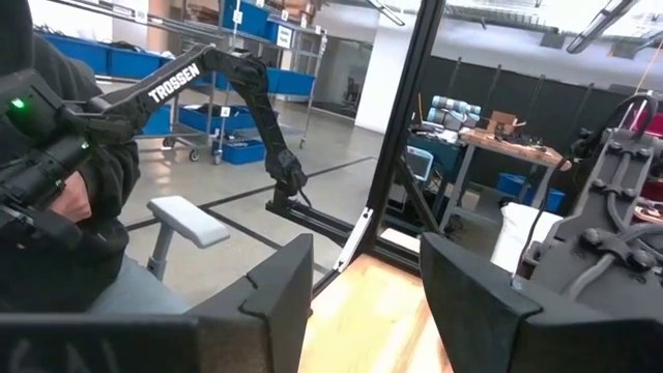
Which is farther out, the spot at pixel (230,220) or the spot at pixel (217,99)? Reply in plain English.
The spot at pixel (217,99) is the more distant one.
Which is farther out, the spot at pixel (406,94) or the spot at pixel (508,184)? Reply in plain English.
The spot at pixel (508,184) is the more distant one.
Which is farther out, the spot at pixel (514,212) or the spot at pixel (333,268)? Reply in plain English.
The spot at pixel (514,212) is the more distant one.
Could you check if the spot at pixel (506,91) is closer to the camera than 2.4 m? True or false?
false
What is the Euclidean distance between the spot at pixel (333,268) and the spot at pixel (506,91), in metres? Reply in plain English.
roughly 4.28 m
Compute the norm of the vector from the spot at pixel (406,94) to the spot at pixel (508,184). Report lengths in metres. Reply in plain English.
Somewhere around 3.37 m.
